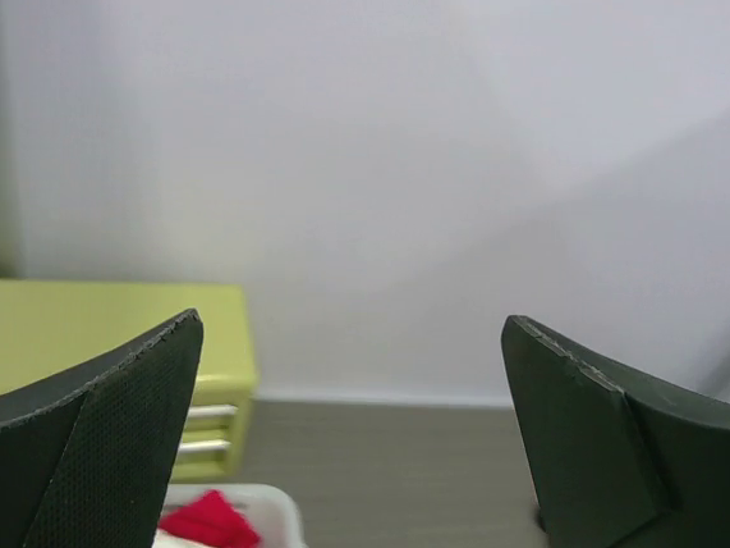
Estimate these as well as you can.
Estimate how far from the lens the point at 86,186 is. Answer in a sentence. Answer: It's roughly 20.8 in from the lens.
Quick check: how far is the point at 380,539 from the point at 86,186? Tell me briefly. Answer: Around 21.0 in, point to point.
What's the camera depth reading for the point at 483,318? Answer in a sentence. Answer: Its depth is about 30.1 in.
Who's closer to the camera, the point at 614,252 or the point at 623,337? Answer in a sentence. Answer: Pretty sure it's the point at 614,252.
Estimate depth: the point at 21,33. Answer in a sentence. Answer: It's roughly 17.3 in from the lens.
